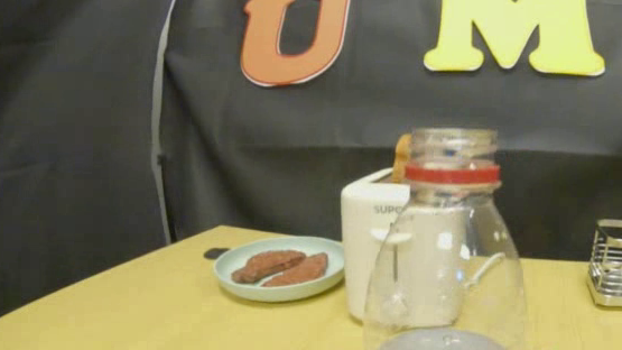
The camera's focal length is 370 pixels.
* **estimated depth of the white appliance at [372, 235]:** 0.340 m
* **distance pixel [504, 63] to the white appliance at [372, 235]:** 0.473 m
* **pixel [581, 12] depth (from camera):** 0.501 m
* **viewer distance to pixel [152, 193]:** 1.009 m
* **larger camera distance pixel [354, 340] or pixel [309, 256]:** pixel [309, 256]
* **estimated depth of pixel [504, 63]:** 0.573 m
